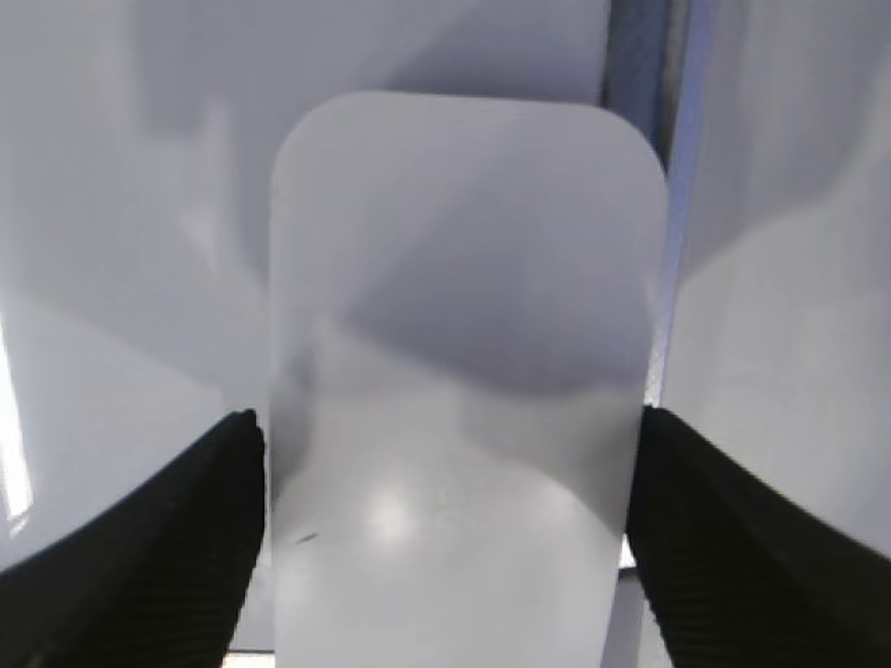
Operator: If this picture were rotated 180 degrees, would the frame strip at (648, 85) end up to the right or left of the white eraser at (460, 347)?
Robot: left
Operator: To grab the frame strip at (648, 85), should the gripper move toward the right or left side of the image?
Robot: right
